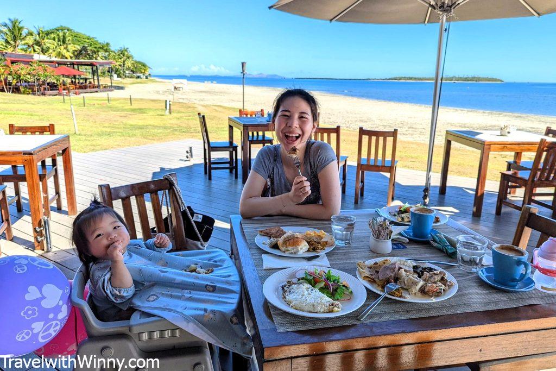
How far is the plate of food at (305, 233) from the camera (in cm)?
129.7
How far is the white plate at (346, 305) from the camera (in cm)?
97.9
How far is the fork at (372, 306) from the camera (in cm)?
93.2
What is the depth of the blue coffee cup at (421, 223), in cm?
139.6
